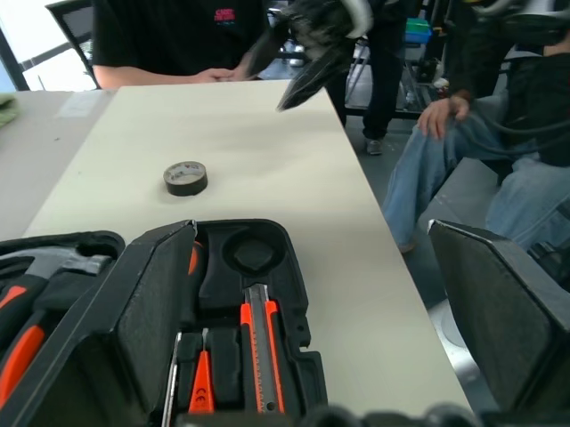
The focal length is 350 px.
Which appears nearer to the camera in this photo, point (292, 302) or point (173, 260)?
point (173, 260)

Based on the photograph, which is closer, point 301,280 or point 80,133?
point 301,280

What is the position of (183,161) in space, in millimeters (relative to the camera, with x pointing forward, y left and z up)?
(464, 133, 70)

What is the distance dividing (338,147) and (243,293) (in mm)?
279

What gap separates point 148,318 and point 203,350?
7.65 inches

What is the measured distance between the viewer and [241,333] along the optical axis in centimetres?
25.1

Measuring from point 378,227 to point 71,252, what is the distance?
29.6cm

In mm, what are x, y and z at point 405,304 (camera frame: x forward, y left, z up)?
(292, -101, -76)

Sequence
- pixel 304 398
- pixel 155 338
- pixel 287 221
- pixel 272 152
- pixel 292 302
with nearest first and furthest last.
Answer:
pixel 155 338, pixel 304 398, pixel 292 302, pixel 287 221, pixel 272 152

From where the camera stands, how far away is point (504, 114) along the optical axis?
1002 mm

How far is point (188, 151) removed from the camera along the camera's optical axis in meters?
0.481

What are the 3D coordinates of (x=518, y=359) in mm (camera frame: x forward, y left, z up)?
(67, -45, -28)

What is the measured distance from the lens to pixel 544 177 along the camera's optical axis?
803 millimetres

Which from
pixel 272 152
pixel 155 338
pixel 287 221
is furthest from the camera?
pixel 272 152

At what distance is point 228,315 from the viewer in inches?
10.93

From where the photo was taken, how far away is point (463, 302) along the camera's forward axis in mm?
87

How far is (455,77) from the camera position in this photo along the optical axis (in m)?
1.015

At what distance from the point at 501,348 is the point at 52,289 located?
1.046 feet

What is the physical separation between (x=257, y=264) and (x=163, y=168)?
0.221m

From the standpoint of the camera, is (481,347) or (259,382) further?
(259,382)

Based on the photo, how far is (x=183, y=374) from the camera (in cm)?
23.2

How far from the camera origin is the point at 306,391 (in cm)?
22.0

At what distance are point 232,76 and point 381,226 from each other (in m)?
0.608
